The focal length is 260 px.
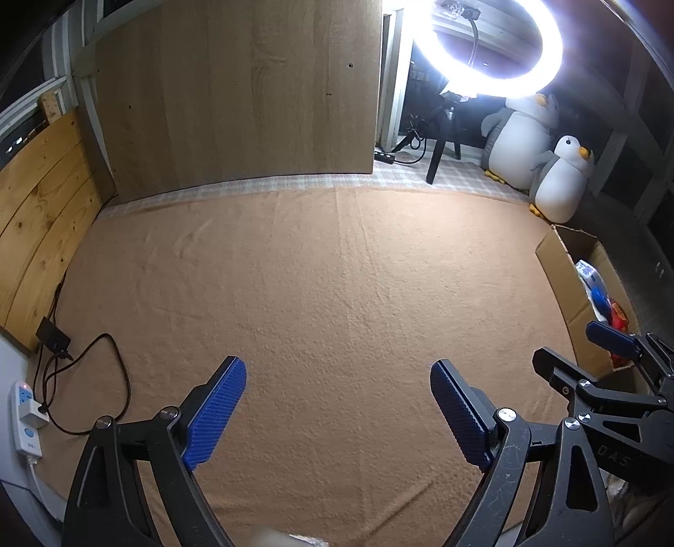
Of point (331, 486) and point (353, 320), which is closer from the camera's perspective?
point (331, 486)

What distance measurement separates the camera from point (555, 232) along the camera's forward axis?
302 millimetres

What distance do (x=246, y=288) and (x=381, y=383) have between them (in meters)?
0.189

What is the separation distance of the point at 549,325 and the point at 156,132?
734 millimetres

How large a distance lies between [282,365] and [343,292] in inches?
4.30

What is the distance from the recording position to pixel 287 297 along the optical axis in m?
0.294

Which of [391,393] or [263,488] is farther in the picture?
[391,393]

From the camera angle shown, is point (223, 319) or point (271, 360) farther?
point (223, 319)

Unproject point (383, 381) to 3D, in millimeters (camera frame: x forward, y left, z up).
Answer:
(243, -44, -93)

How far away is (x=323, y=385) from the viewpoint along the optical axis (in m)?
0.239

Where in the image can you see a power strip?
[28,444]

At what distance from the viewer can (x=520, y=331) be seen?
276 mm

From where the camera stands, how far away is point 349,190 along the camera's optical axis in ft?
1.365

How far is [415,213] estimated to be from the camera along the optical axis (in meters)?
0.391

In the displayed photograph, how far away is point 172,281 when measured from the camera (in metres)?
0.300

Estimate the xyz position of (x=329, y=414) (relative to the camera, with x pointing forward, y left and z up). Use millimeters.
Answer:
(223, 9, -119)

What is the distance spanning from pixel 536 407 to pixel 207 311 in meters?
0.410

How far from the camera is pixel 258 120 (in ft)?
1.196
